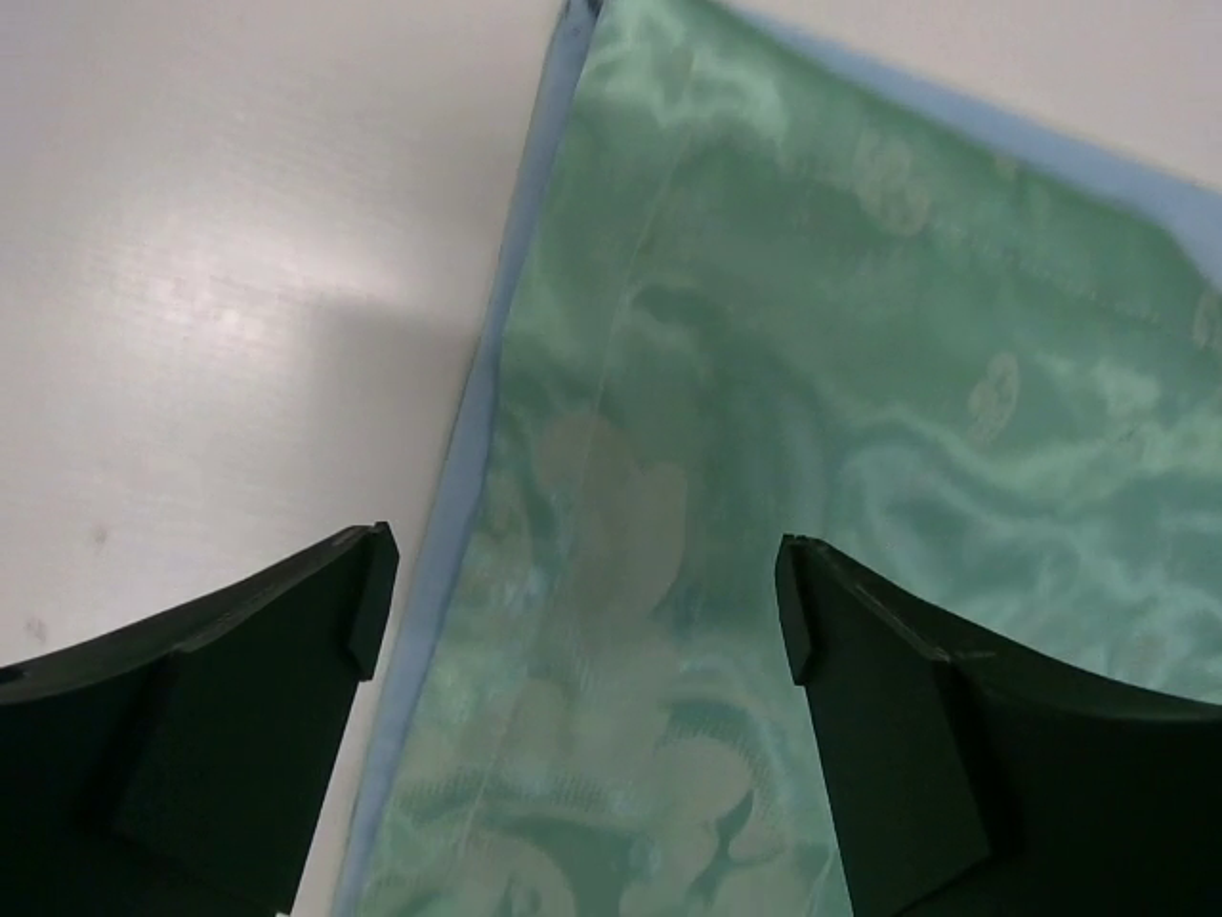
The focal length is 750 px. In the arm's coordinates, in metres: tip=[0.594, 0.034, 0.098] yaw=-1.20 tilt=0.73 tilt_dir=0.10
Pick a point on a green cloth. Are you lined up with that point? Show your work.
Green cloth: at (808, 314)
Spot straight below the gripper: (535, 480)
Offset right in the picture ≈ 0.080 m
Offset up in the picture ≈ 0.047 m
Picture right, in the arm's axes = (cos(yaw), sin(yaw)) = (cos(-1.20), sin(-1.20)) = (0.362, -0.932)
Picture up, in the arm's axes = (-sin(yaw), cos(yaw)) = (0.932, 0.362)
Move = offset right × picture right + offset up × picture up = 0.080 × (0.362, -0.932) + 0.047 × (0.932, 0.362) = (0.073, -0.058) m
New position = tip + move = (0.594, 0.034) + (0.073, -0.058) = (0.667, -0.024) m
Distance to move = √(0.073² + (-0.058)²) = 0.093 m
Lined up (within 0.02 m)? 0.093 ≥ 0.02, so no
